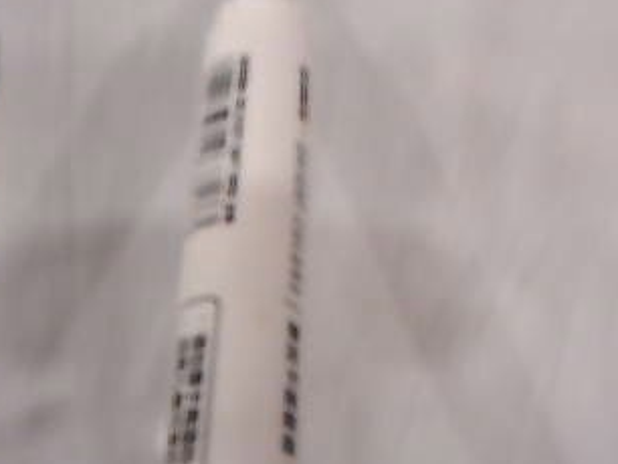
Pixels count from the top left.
From the spot at (376, 277), how far is the marker at (239, 319)?
Options: 3.5 cm | 6.8 cm | 1.8 cm | 13.0 cm
6.8 cm

what is distance of the spot at (116, 132) to the camera
Options: 7.3 cm | 14.7 cm
14.7 cm

In terms of distance from the camera, does the marker at (239, 319) exceed the spot at (322, 35)?
Options: No | Yes
No

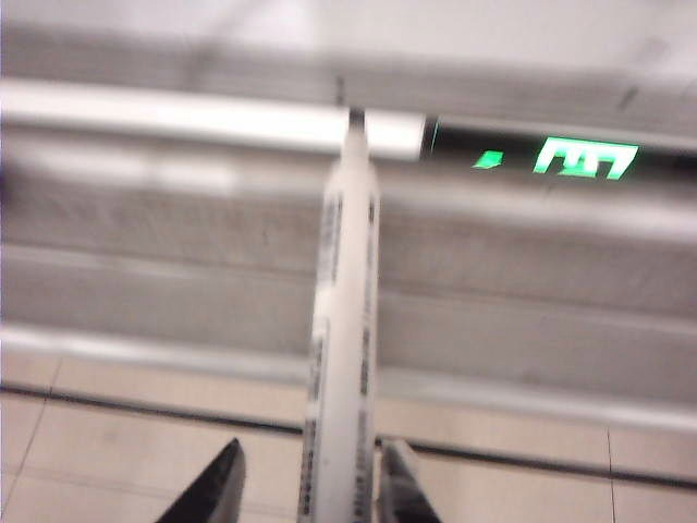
From the marker at (343, 328), how far is the tray at (163, 108)?
Options: 58.9 cm | 31.1 cm | 8.7 cm | 16.4 cm
8.7 cm

what is distance of the marker at (343, 328) to the camera
Options: 10.8 cm | 1.7 cm | 5.8 cm | 3.1 cm
10.8 cm

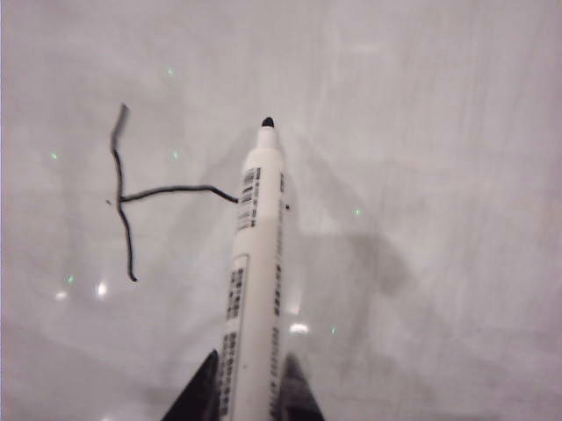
From the whiteboard at (421, 132), how far is the spot at (118, 198)?
Options: 13.9 cm | 6.6 cm | 29.5 cm | 62.7 cm
13.9 cm

what is distance of the whiteboard at (421, 132) to the camera
Options: 15.8 cm | 10.2 cm | 24.6 cm | 6.6 cm
15.8 cm

